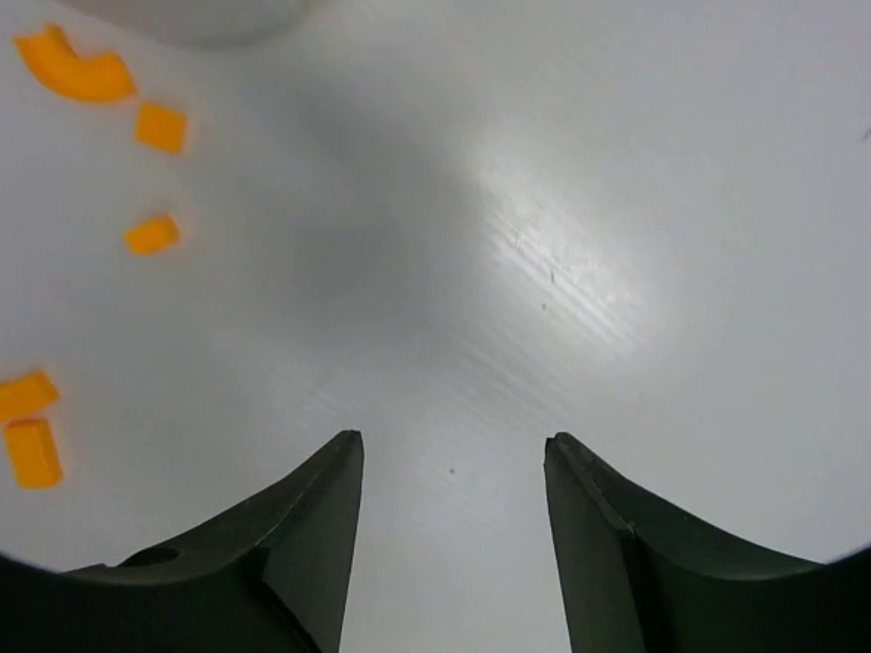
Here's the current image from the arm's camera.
Q1. To move the curved orange lego at column 99, row 78 closer to the middle of the picture, which way would it have to go, left or right?
A1. right

Q2. Of the gripper's left or right sides in the wrist camera view, which one has the curved orange lego at column 99, row 78?
A2. left

Q3. In a left-to-right mirrored copy of this picture, which half holds the small orange brick at column 162, row 127: left or right?
A3. right

